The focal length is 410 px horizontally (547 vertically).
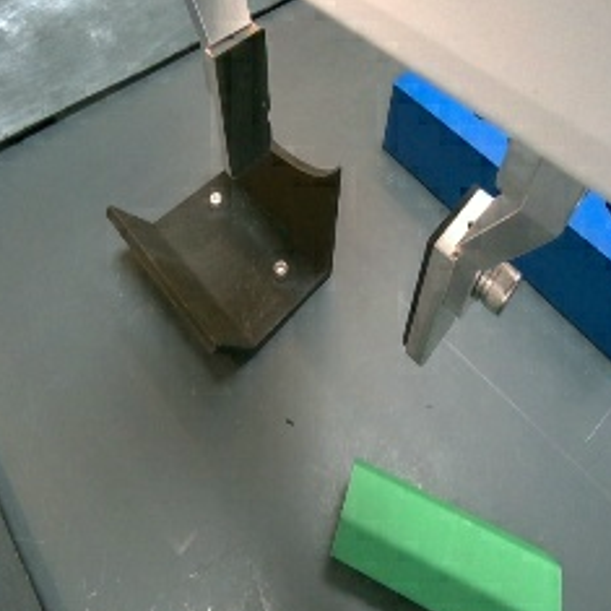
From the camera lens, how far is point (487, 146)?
300mm

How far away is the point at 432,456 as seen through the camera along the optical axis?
24.1 centimetres

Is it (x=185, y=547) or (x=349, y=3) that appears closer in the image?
(x=349, y=3)

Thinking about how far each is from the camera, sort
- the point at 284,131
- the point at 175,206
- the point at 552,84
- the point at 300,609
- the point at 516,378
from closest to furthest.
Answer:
the point at 552,84 < the point at 300,609 < the point at 516,378 < the point at 175,206 < the point at 284,131

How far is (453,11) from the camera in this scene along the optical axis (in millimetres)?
68

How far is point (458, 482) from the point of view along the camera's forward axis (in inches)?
9.22

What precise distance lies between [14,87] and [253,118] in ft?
1.046

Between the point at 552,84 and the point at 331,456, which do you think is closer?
the point at 552,84

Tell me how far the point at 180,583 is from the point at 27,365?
0.492ft

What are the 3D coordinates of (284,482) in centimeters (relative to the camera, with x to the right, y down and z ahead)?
(-1.2, 7.6, 23.2)

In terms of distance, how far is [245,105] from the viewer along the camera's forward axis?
15.7 cm

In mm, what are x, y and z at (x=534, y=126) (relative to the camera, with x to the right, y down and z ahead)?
(37, -22, 66)

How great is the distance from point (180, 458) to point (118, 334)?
8.4 cm

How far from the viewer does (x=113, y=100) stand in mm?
397

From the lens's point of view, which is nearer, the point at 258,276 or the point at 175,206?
the point at 258,276

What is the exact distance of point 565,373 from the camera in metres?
0.271

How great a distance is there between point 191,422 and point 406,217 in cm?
20.7

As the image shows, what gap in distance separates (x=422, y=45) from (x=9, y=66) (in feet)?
1.365

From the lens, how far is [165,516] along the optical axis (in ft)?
0.724

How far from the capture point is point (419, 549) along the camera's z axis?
0.600 feet

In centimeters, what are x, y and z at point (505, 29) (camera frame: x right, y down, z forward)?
(3.2, -3.3, 6.4)

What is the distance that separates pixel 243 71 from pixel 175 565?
183 millimetres

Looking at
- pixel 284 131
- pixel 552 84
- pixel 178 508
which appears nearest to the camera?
pixel 552 84
